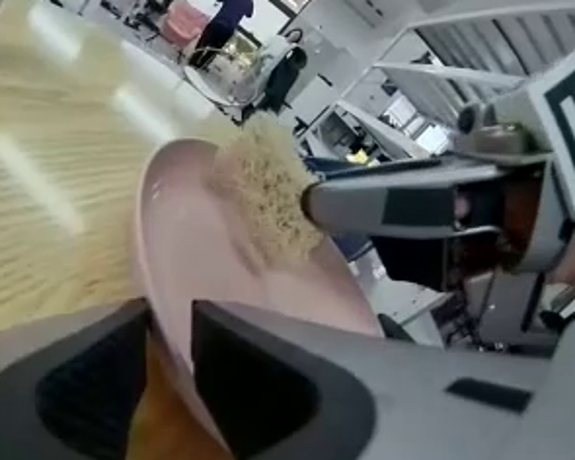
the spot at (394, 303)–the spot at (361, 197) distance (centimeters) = 88
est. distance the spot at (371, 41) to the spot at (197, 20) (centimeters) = 308
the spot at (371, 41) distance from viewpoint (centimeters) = 481
